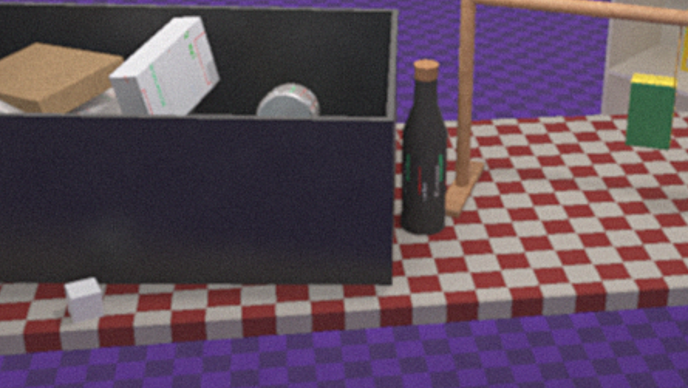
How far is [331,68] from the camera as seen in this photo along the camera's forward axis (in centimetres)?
164.8

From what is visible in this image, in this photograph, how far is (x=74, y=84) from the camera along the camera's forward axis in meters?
1.390

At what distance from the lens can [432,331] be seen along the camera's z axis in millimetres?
2335

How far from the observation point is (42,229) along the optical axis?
134.4 centimetres

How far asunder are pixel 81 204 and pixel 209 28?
410mm

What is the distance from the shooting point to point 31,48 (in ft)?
5.086

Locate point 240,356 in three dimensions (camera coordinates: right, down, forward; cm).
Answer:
(-20.5, 32.5, 227.9)

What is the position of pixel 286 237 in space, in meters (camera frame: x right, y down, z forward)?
(-0.067, 0.051, 1.332)

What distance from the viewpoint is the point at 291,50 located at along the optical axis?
163.8 centimetres

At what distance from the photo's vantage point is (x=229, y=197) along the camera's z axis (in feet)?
4.300

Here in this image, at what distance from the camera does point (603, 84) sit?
9.293 feet

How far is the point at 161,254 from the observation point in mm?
1351

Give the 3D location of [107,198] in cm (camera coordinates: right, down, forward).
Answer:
(-27.2, 0.4, 132.0)
